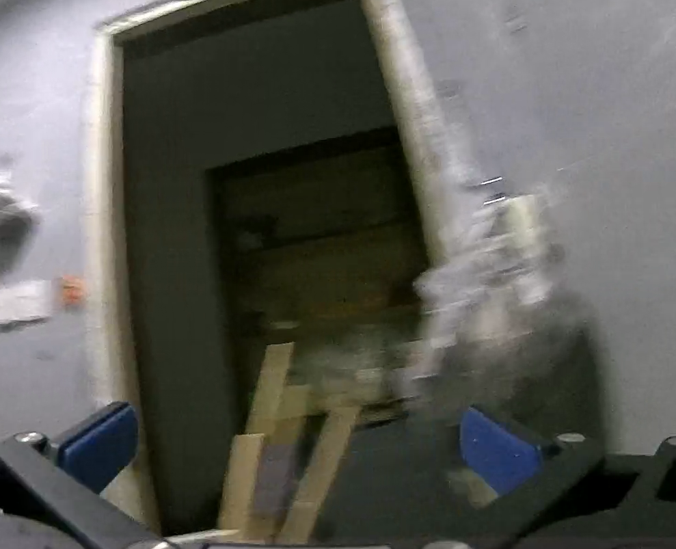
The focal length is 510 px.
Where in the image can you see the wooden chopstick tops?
(273, 439)

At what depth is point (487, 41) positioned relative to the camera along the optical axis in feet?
2.572

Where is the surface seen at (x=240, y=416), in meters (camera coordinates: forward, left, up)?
(2.141, 0.424, -0.623)

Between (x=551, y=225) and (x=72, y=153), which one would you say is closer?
(x=551, y=225)

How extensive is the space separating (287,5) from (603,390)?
1.204 metres

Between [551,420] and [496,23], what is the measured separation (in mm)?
668

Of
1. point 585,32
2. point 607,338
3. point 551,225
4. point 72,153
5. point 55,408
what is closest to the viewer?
point 585,32

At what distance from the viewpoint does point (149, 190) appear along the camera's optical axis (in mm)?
2428

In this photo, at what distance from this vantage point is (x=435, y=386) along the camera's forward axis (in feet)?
1.974

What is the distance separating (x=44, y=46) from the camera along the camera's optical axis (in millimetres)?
1209

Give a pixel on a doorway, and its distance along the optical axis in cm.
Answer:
[266, 234], 241.0 cm

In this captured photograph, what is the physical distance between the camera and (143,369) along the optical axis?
1.094 meters

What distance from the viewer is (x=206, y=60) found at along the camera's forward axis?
6.833 ft

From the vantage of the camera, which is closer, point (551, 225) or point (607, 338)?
point (607, 338)

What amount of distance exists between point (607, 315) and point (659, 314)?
0.132 meters

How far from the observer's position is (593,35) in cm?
43.1

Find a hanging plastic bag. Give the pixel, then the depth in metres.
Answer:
[491,275], 0.632 metres

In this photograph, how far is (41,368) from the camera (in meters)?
0.991

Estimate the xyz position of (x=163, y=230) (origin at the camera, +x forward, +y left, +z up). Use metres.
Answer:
(2.377, 0.847, 0.217)

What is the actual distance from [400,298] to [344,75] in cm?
111.1
